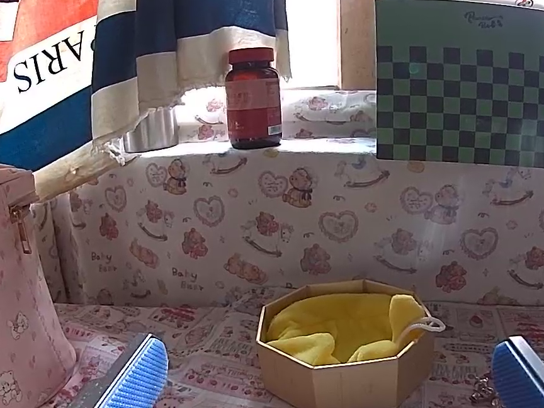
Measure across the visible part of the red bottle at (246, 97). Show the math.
Actual size: about 5.3 cm
Edges: (226, 99), (279, 96)
Size in the image = sqrt((279 - 226)^2 + (99 - 96)^2) = 53 px
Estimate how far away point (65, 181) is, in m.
0.390
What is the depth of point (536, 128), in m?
0.274
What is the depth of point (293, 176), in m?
0.355
